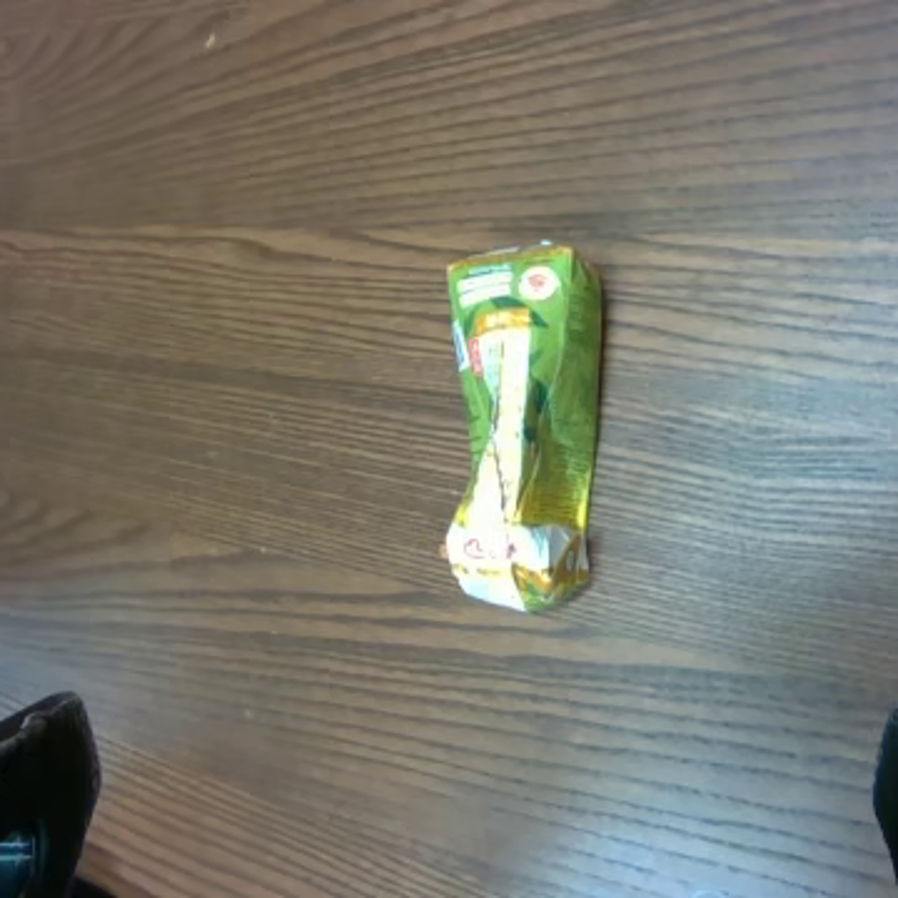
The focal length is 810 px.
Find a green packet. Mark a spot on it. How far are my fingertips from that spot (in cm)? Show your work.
Where the fingertips would meet: pixel (479, 742), depth ≈ 9.5 cm
Green packet: pixel (525, 290), depth ≈ 30.6 cm
Ahead = object depth - fingertip depth = 30.6 - 9.5 = 21.1 cm
Right of the fingertips ≈ 1.7 cm
Down from the fingertips ≈ -9.3 cm
Distance = √(ahead² + right² + down²) = √(21.1² + 1.7² + (-9.3)²) = 23.1 cm
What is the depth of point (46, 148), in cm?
49.2
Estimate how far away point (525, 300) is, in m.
0.30
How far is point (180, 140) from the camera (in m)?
0.44
